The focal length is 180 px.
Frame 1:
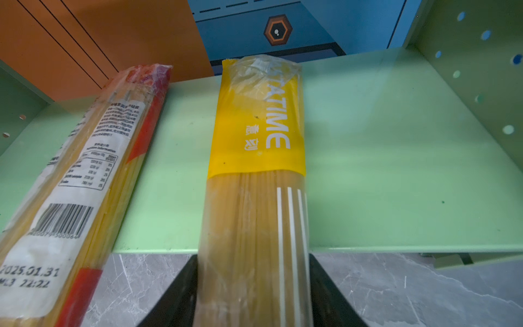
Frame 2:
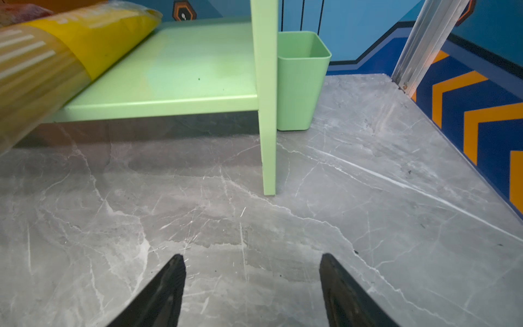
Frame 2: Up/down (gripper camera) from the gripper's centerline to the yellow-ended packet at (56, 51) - Up.
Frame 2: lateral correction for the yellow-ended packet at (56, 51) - Left.
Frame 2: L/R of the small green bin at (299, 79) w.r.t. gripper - Right.
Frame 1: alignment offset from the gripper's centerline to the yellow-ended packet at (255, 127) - Right: 0.00 meters and up: 0.05 meters.
